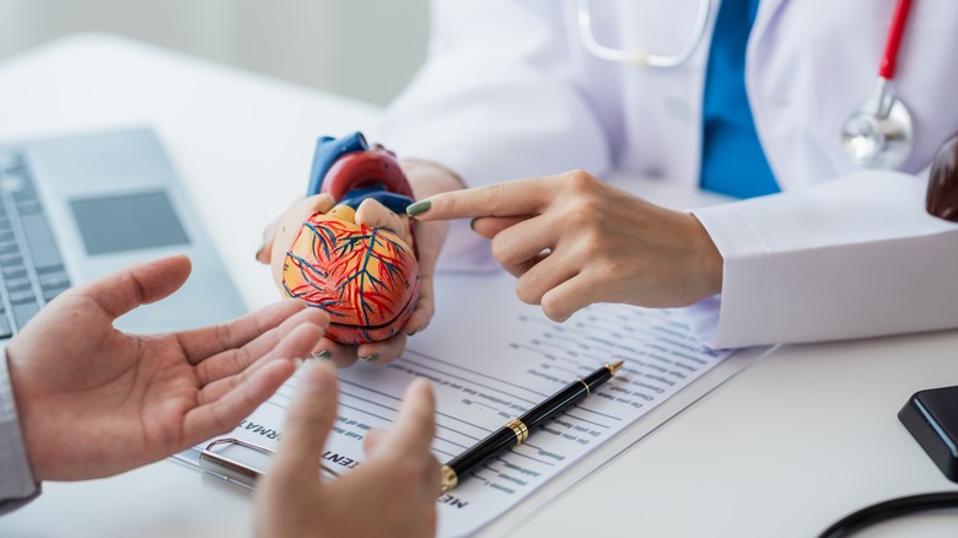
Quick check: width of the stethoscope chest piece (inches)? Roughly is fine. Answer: 2
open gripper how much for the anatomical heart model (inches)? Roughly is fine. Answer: 3
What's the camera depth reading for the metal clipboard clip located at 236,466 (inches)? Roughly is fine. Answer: 34
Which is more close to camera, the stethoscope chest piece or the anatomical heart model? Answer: anatomical heart model
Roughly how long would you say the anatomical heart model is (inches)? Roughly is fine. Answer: 5
